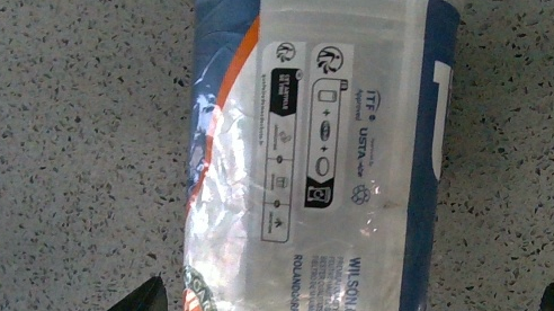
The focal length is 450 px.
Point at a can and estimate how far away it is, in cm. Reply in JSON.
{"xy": [325, 46], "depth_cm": 9.1}
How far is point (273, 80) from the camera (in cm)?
9.3
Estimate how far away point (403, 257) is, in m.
0.102
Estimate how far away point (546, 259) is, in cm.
15.7
